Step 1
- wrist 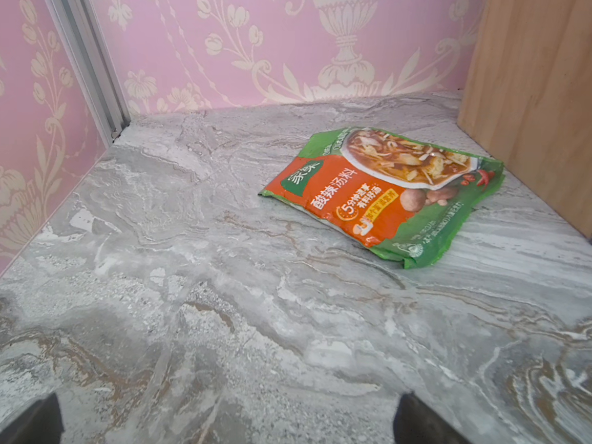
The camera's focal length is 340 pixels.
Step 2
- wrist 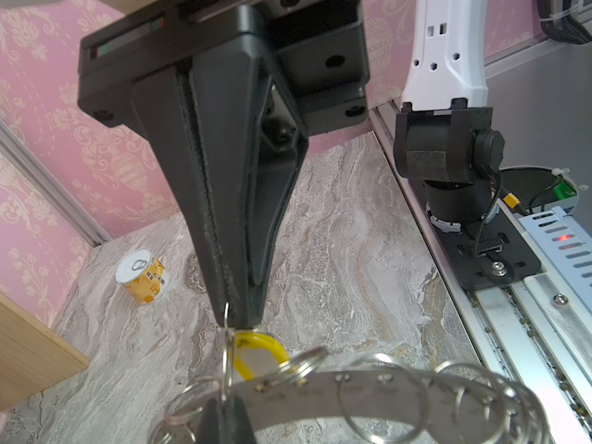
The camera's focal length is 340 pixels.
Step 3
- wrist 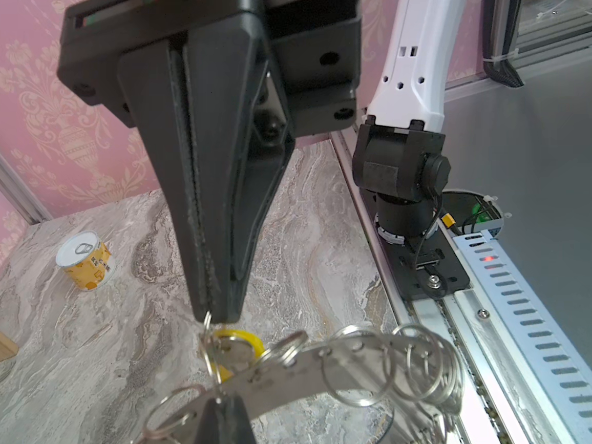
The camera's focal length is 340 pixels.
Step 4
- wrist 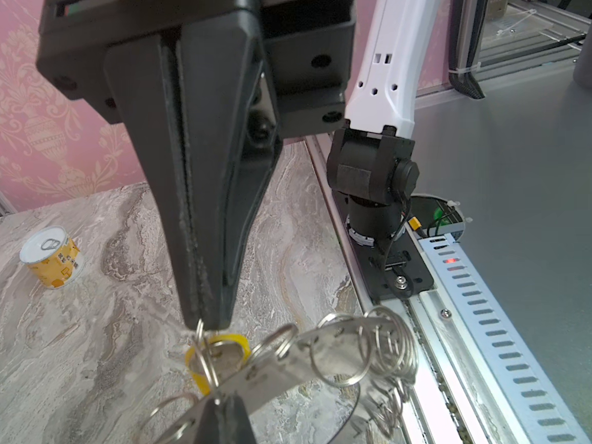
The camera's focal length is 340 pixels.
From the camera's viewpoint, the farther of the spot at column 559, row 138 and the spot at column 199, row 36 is the spot at column 559, row 138.
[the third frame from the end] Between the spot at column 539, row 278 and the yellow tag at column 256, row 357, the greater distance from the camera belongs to the spot at column 539, row 278.
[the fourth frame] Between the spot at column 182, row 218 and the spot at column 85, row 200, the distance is 69.3 cm.
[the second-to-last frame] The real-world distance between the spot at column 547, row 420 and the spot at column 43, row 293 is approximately 68.1 cm.
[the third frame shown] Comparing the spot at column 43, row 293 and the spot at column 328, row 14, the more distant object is the spot at column 43, row 293.
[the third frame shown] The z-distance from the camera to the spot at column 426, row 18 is 35.4 cm.
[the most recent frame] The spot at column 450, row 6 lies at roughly 64.8 cm from the camera.
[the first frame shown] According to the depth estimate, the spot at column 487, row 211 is 26.6 cm from the camera.
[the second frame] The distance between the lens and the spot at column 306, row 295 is 47.2 cm.
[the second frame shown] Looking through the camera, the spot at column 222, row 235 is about 10.5 cm away.
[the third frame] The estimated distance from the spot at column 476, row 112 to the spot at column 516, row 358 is 40.1 cm.
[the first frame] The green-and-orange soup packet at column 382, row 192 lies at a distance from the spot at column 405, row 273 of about 6.0 cm.
